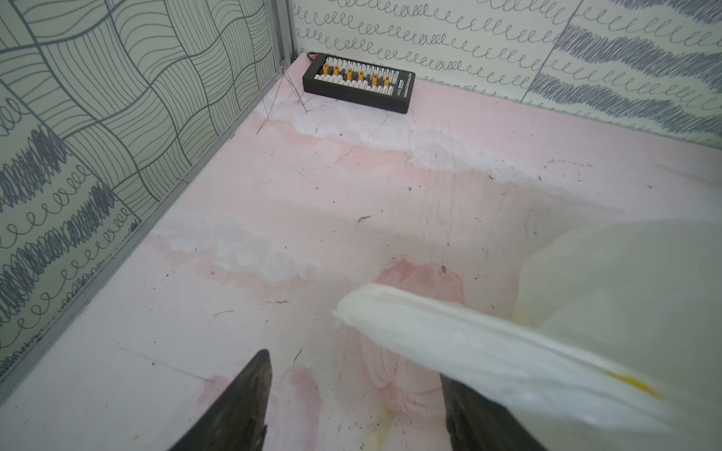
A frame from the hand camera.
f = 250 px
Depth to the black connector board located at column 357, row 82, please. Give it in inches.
Depth: 13.1in.
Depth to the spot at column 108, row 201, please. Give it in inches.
Depth: 9.3in.
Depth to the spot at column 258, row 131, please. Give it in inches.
Depth: 11.7in.
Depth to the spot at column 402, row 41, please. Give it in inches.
Depth: 15.1in.
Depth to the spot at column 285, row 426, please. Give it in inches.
Depth: 6.2in.
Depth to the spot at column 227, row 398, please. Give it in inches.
Depth: 2.8in.
